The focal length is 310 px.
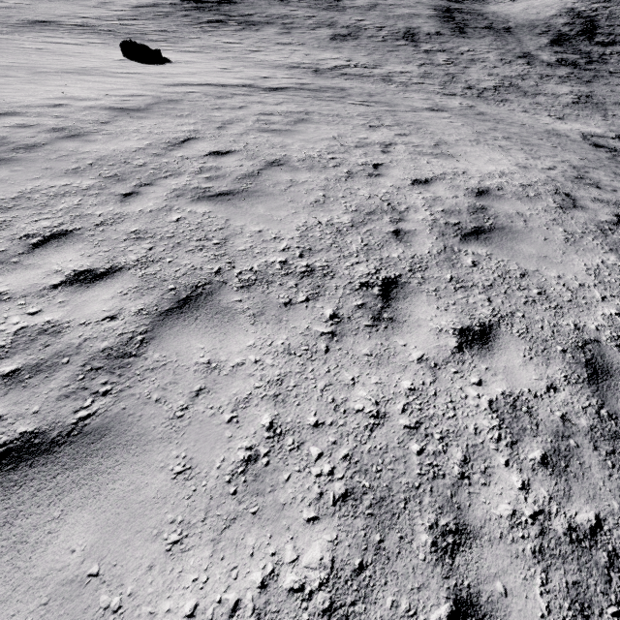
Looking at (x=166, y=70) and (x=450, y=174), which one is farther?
(x=166, y=70)

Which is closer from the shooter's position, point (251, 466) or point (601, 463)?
point (251, 466)

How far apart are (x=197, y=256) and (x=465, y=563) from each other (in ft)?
12.0

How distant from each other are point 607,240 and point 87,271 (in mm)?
7677

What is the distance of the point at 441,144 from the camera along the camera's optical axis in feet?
29.2

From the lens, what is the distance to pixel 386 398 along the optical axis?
257cm

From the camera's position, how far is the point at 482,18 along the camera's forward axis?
40.1 meters

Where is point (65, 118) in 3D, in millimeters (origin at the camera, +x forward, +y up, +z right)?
(7023, 4335, -5542)

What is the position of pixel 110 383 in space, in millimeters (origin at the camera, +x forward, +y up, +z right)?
(2414, -570, -1550)

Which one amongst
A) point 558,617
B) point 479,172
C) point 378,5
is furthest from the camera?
point 378,5

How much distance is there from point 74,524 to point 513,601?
249 cm

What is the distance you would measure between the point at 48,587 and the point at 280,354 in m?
1.90

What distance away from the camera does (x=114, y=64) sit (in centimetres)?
1395

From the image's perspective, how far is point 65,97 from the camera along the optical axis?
8.46 meters

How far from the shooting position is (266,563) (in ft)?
5.65

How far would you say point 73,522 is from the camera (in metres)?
1.76

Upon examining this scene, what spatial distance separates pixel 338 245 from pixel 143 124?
6.34m

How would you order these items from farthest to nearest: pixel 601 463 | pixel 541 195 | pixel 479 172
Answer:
pixel 479 172 → pixel 541 195 → pixel 601 463

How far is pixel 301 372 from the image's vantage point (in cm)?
267

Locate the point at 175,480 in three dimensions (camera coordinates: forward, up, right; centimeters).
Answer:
(197, -109, -85)

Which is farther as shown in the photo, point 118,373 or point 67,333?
point 67,333

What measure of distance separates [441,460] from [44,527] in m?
2.49

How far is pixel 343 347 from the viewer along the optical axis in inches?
115
